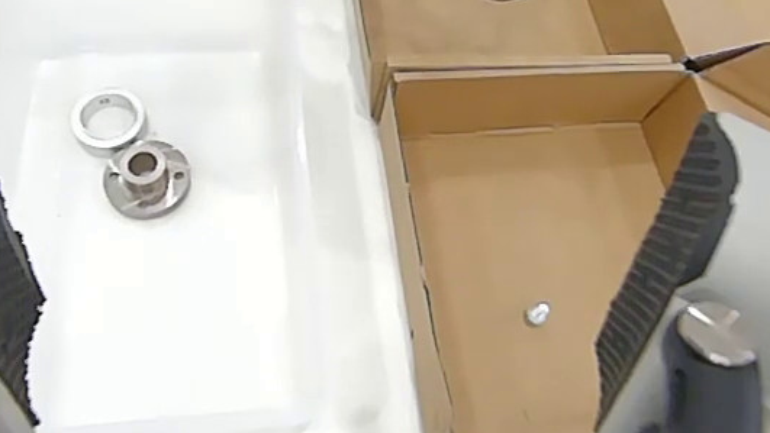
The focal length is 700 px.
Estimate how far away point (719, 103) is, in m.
0.480
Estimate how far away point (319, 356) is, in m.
0.424
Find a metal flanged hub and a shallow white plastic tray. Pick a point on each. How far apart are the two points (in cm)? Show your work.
Metal flanged hub: at (150, 178), depth ≈ 44.3 cm
Shallow white plastic tray: at (176, 332), depth ≈ 42.2 cm
Gap in the image plane ≈ 9.4 cm
Depth gap = 44.3 − 42.2 = 2.1 cm
Distance = √(gap in the image plane² + depth gap²) = √(9.4² + 2.1²) = 9.6 cm
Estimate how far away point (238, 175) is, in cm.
48.0
